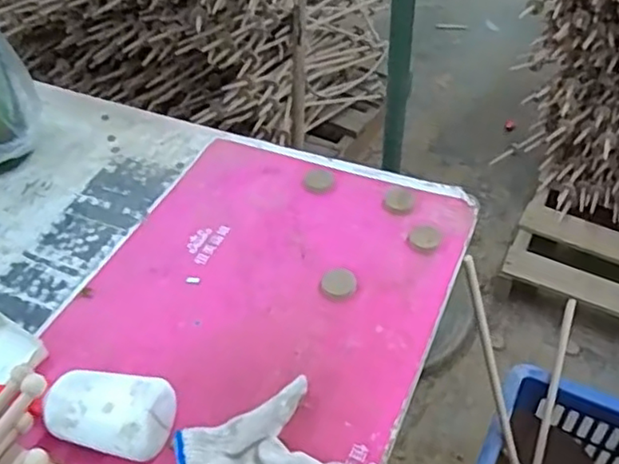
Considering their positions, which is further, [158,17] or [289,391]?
[158,17]

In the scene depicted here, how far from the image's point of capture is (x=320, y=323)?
626 millimetres

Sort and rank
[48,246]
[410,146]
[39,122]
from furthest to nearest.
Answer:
[410,146] → [39,122] → [48,246]

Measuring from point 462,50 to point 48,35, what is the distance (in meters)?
1.31

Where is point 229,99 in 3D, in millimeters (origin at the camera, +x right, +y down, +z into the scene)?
(-170, -284, 1327)

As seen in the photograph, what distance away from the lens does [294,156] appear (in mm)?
787

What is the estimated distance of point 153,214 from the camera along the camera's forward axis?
73.7 centimetres

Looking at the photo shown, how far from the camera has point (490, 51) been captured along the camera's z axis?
2.07 metres

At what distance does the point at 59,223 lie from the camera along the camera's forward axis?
73.2 centimetres

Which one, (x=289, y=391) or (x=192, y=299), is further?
(x=192, y=299)

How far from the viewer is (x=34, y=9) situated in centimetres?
130.9

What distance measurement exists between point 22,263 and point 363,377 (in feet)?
1.27

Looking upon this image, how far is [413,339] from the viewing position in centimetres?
60.1

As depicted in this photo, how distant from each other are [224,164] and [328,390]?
0.33m

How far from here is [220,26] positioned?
1249 millimetres

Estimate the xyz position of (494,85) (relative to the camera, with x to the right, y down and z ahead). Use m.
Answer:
(0.589, -0.470, 1.968)

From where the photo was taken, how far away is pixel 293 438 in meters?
0.54

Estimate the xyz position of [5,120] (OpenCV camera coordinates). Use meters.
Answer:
(-0.363, -0.133, 0.749)

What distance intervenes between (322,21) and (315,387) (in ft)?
4.24

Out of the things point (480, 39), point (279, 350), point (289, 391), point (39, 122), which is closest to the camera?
point (289, 391)

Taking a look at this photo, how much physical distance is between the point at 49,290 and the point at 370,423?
358 mm

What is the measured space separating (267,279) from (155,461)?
202 mm

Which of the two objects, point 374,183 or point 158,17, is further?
point 158,17
